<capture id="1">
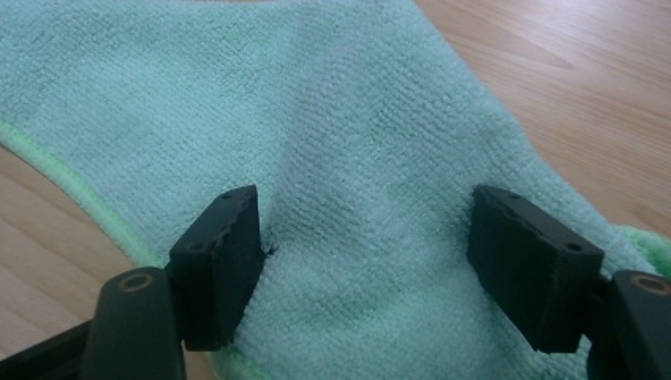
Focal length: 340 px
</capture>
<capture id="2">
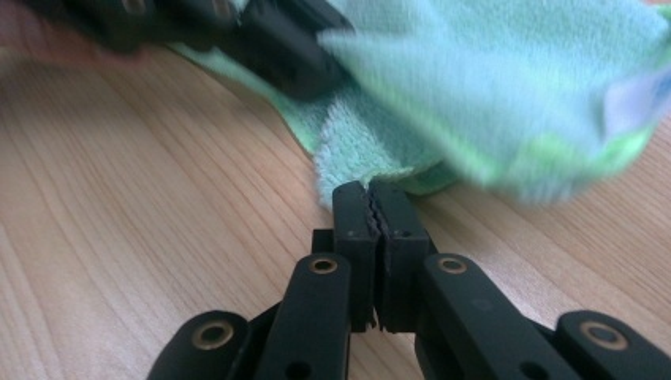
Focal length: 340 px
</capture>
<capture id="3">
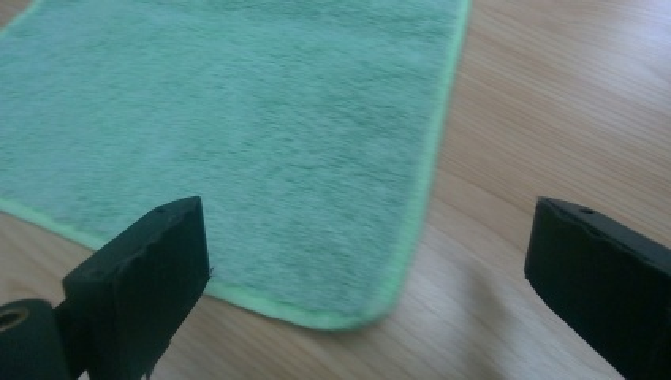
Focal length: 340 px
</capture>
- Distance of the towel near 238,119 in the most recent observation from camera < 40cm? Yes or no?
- Yes
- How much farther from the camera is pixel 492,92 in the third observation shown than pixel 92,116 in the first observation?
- 4.4cm
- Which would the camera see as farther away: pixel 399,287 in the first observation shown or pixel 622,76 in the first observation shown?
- Pixel 622,76 in the first observation shown
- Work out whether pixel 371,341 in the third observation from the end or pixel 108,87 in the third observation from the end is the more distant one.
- Pixel 108,87 in the third observation from the end
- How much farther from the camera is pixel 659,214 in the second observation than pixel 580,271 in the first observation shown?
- 4.9cm
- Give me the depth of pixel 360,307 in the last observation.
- ~11.6cm
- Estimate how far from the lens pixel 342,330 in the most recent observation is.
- ~11.3cm
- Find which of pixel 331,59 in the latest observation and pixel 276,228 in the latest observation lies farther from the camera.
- Pixel 331,59 in the latest observation
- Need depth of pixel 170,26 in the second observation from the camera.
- ~9.5cm
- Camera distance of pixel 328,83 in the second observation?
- ~9.8cm
